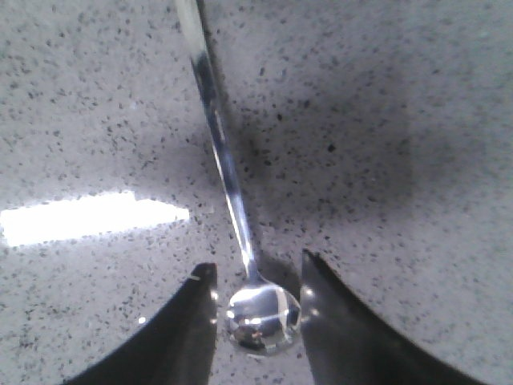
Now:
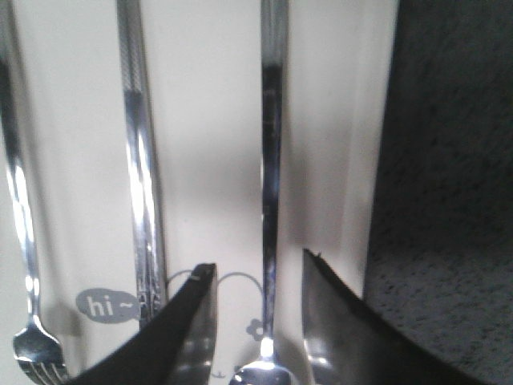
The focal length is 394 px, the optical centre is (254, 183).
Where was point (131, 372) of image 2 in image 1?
on the gripper
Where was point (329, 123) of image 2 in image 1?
out of view
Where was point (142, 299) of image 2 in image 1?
out of view
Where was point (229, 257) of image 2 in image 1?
out of view
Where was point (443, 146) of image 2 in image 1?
out of view
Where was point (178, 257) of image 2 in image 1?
out of view
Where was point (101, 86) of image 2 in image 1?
out of view
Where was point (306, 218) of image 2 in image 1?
out of view
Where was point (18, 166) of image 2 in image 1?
out of view
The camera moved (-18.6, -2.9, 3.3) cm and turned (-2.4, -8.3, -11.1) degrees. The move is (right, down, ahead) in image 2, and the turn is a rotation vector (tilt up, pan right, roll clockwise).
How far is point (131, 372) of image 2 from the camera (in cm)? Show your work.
In image 1: it moves with the camera, so can't triangulate
Estimated depth ≈ 6.4 cm
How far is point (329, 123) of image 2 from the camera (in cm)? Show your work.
In image 1: out of view, so can't triangulate
Estimated depth ≈ 15.2 cm
